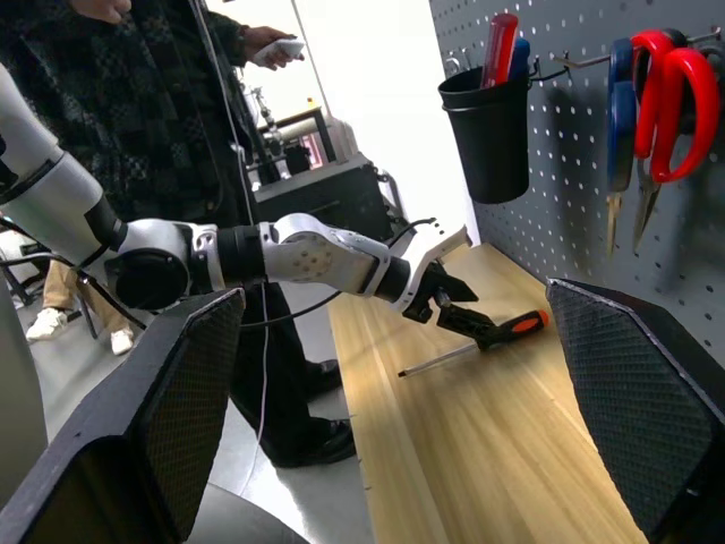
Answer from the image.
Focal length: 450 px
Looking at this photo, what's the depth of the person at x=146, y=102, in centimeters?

78.2 centimeters

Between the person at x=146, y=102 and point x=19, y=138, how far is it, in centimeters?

54.3 centimeters

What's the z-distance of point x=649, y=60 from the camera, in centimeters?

25.5 centimeters

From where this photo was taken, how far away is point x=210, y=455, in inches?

3.1 inches

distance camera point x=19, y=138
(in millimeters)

300 millimeters

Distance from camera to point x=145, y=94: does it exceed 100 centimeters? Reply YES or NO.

NO

